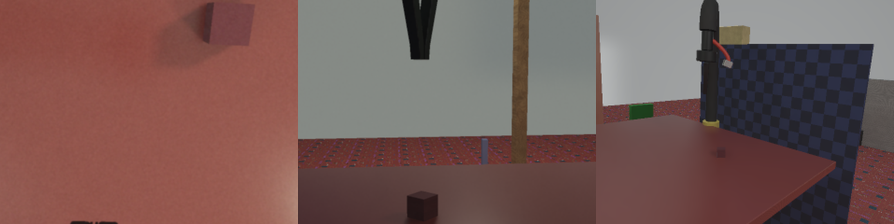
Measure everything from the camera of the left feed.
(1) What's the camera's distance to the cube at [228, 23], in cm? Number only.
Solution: 28.2
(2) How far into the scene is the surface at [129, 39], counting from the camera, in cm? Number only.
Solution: 31.3
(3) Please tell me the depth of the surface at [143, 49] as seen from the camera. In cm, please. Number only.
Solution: 31.5
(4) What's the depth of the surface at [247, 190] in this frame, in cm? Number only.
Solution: 35.4
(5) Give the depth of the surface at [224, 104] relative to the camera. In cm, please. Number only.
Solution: 33.0
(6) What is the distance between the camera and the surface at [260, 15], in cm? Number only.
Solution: 31.1
